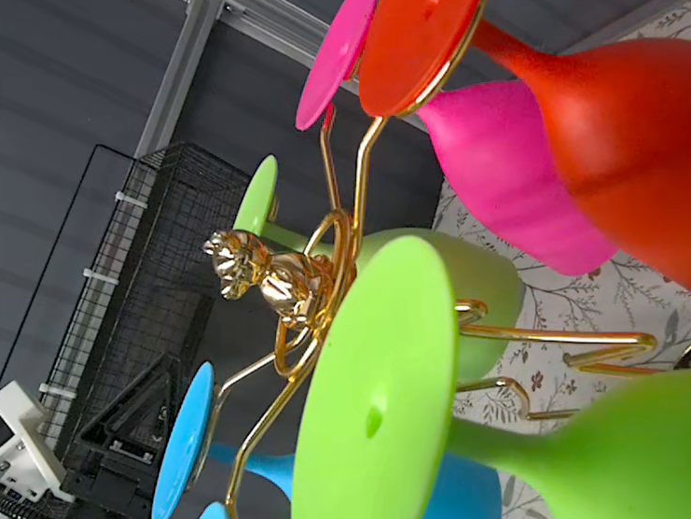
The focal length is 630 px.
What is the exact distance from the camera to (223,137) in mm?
819

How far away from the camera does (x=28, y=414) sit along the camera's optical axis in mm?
455

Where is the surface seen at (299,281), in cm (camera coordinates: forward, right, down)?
(24.8, -1.7, 0.8)

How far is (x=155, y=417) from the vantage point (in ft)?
1.49

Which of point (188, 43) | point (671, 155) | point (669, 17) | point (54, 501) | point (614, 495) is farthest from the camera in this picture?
point (188, 43)

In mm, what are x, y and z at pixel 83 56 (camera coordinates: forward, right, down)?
(766, -306, -224)

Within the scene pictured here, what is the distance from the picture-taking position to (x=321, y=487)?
0.16 m

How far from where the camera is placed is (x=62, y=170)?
29.39 inches

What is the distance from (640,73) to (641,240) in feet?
0.20

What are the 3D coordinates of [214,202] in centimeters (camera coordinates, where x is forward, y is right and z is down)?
(79.4, -16.1, -6.6)

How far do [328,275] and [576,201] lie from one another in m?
0.10

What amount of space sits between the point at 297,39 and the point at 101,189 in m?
0.31

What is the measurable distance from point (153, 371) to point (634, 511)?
1.176ft

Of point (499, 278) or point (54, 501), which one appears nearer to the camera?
point (499, 278)

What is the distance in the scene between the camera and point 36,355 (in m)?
0.72

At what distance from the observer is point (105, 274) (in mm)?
731

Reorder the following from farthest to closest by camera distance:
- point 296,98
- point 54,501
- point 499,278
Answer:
1. point 296,98
2. point 54,501
3. point 499,278

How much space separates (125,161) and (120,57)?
4.74 inches

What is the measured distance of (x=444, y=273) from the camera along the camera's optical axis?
128 mm

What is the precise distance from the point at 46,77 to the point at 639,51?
2.312 feet

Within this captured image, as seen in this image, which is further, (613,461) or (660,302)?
(660,302)

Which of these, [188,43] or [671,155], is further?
[188,43]

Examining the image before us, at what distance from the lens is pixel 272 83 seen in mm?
850
